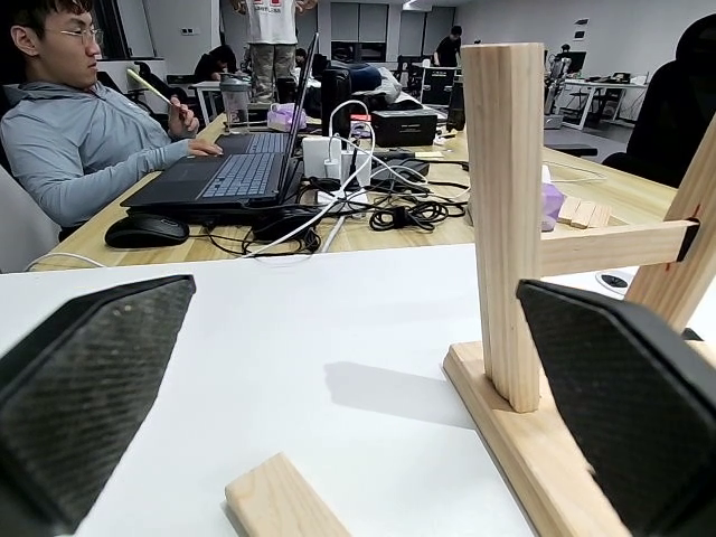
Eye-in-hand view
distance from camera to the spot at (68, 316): 61 mm
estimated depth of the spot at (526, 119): 154 mm
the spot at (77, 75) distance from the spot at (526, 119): 1164 mm
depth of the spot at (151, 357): 77 mm
